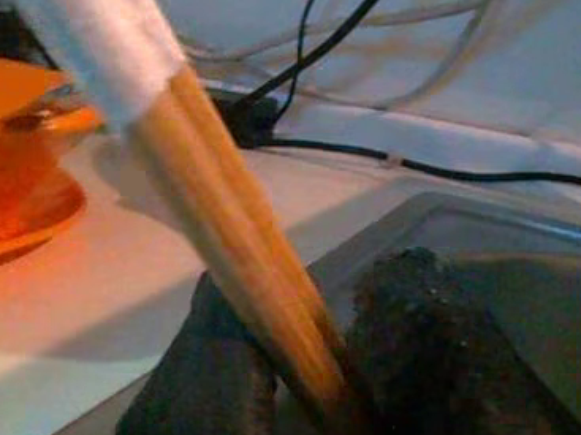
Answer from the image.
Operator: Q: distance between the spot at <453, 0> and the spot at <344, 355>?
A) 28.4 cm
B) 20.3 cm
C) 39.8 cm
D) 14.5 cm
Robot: C
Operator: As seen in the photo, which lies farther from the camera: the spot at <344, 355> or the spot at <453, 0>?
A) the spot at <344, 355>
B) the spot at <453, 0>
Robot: B
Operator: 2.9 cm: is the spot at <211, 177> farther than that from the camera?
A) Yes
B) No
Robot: A
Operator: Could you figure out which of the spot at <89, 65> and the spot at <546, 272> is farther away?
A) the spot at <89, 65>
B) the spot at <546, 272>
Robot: B
